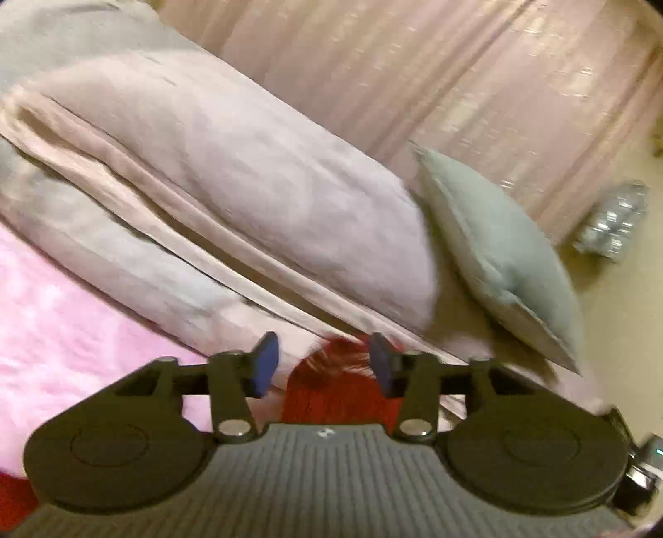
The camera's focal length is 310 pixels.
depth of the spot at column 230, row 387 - 78mm
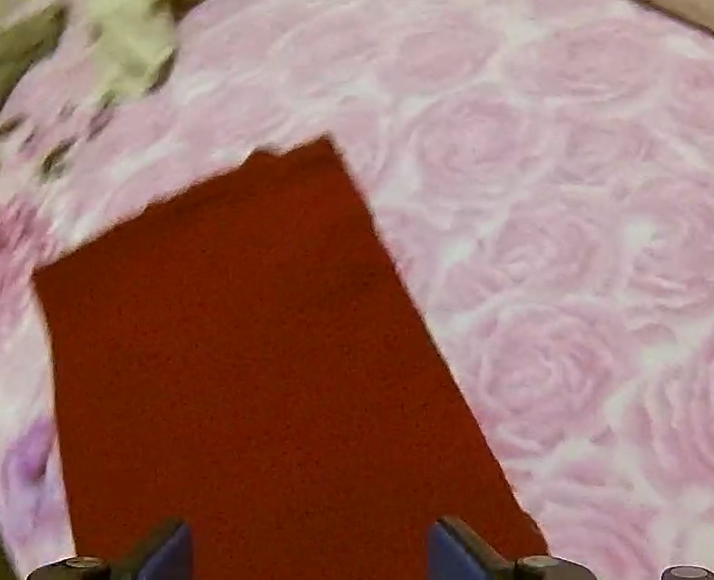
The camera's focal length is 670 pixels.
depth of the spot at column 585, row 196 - 484mm
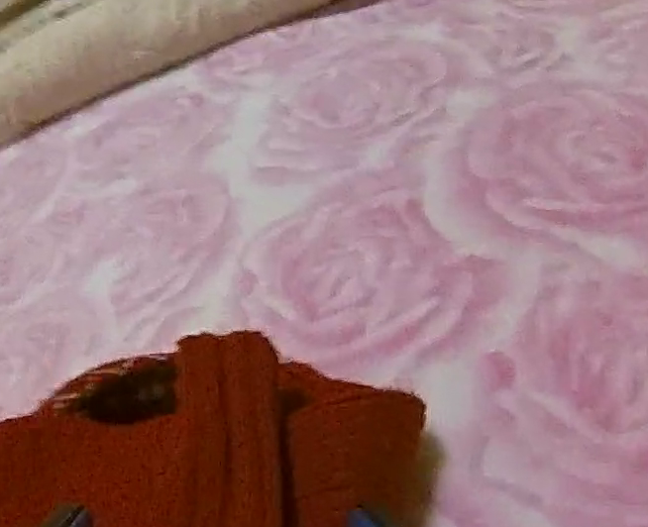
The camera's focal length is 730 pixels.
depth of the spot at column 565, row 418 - 209mm
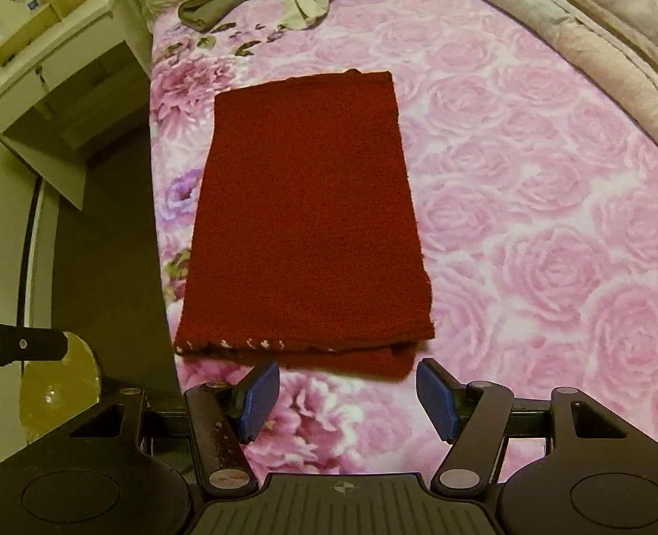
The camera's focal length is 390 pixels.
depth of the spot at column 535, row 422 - 78mm
